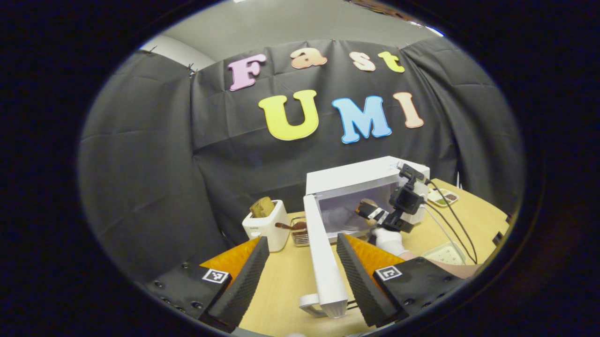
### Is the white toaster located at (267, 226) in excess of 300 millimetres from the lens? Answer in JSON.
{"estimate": true}

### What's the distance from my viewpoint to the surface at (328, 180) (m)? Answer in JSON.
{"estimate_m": 0.53}

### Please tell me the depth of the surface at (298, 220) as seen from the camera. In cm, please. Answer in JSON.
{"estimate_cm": 60}

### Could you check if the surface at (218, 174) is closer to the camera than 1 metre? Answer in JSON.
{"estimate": true}

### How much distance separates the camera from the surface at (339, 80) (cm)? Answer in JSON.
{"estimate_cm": 81}

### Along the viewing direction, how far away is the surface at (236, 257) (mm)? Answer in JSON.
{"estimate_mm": 90}

